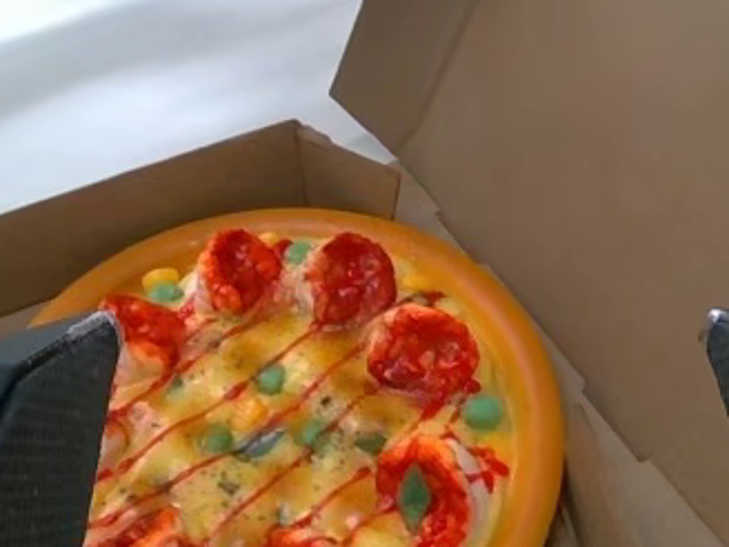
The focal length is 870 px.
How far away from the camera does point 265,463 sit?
0.762 feet

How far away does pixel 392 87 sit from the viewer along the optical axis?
31.9 cm

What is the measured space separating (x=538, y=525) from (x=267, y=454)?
0.238ft

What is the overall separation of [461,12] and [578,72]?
0.054 m

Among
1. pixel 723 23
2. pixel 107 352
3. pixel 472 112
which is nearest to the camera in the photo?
pixel 107 352

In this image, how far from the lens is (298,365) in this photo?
0.253 metres

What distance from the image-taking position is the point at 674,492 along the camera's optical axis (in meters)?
0.246

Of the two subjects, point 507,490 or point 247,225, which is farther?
point 247,225

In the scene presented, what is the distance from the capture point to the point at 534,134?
0.270 m

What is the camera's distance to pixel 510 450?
0.757 feet

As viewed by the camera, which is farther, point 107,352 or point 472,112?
point 472,112

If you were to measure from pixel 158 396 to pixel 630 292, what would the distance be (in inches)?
5.44

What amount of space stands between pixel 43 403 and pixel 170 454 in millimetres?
165

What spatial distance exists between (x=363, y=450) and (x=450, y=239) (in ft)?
0.334

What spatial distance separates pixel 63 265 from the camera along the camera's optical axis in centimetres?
30.5

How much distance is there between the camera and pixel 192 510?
22.4cm

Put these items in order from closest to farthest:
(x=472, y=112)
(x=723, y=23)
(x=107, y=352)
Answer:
(x=107, y=352) < (x=723, y=23) < (x=472, y=112)

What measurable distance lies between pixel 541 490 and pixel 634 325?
5.9 cm

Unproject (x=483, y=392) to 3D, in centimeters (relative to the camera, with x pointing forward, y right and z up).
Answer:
(24.1, 3.2, -3.3)

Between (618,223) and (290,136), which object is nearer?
(618,223)

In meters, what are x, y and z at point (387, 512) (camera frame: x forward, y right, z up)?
(0.218, 0.005, -0.060)

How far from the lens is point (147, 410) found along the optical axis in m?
0.248

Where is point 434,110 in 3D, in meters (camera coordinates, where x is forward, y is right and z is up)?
(0.306, 0.024, 0.057)
